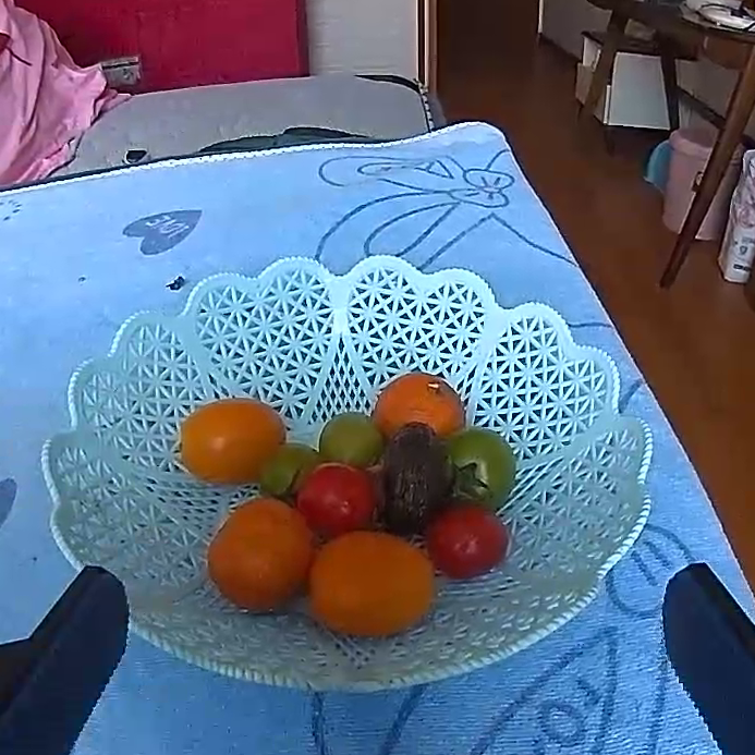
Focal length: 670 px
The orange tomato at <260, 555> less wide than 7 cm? Yep.
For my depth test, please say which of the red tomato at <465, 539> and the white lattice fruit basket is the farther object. The white lattice fruit basket.
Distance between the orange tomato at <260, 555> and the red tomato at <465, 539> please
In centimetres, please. 7.1 cm.
